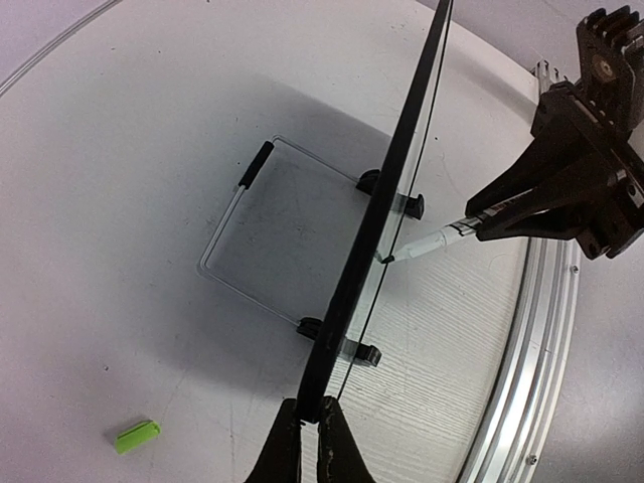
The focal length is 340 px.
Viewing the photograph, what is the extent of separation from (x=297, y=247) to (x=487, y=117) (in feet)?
1.171

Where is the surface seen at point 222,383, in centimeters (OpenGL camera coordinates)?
(-7.3, -12.0, -25.3)

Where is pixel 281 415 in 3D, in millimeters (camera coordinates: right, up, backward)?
(-8, -47, -81)

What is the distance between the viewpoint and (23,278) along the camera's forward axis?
243 mm

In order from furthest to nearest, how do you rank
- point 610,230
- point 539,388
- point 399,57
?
1. point 399,57
2. point 539,388
3. point 610,230

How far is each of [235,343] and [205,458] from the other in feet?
0.335

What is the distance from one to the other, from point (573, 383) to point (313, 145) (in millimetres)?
419

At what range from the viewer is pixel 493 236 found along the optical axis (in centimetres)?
17.0

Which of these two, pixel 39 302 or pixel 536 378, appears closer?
pixel 39 302

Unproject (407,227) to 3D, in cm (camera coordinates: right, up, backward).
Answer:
(9.6, 0.8, -34.3)

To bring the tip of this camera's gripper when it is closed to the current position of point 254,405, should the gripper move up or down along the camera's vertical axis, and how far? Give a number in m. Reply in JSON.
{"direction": "down", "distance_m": 0.085}

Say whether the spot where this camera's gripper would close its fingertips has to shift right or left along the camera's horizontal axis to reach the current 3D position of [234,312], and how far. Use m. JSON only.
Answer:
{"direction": "left", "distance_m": 0.066}

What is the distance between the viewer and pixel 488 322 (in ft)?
1.048

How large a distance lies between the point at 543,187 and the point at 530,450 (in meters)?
0.297

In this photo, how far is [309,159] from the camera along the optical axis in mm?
349

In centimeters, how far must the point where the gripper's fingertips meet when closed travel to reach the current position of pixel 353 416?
20.0

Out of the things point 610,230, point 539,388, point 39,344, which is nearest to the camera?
point 610,230

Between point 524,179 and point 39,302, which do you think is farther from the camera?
point 39,302

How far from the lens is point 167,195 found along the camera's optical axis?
0.305 metres

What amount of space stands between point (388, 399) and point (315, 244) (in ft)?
0.515

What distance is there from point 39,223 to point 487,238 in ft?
1.246

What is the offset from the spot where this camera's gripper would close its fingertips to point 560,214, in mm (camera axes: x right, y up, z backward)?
(149, 64, -76)

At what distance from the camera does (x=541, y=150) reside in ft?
0.526

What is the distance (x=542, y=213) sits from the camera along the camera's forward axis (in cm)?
17.2

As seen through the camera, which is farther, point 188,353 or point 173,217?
point 173,217

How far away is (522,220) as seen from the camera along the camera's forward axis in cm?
16.8

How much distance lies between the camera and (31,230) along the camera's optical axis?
261mm
